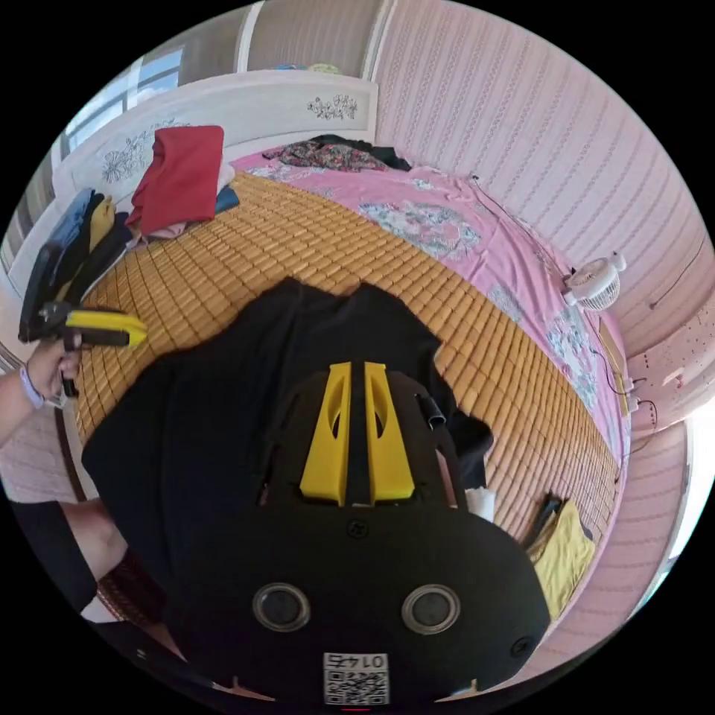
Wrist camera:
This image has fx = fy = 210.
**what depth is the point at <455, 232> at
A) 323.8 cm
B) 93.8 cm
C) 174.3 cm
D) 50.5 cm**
D

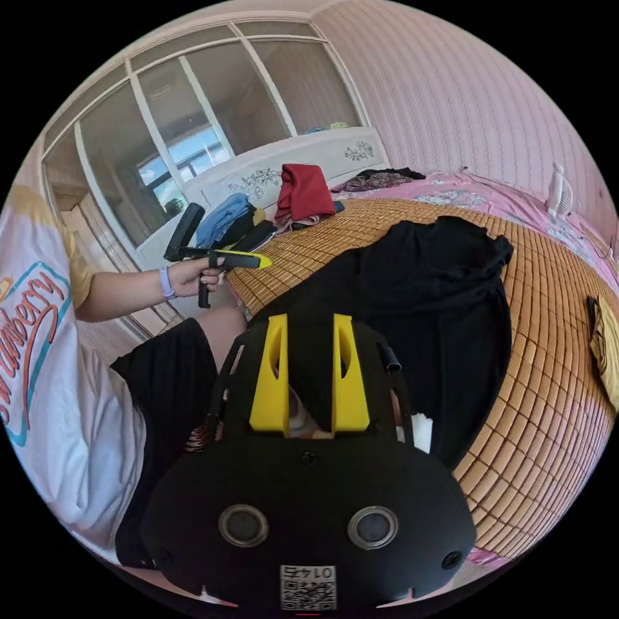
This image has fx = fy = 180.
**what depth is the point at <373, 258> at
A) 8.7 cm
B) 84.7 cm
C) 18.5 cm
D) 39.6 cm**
D

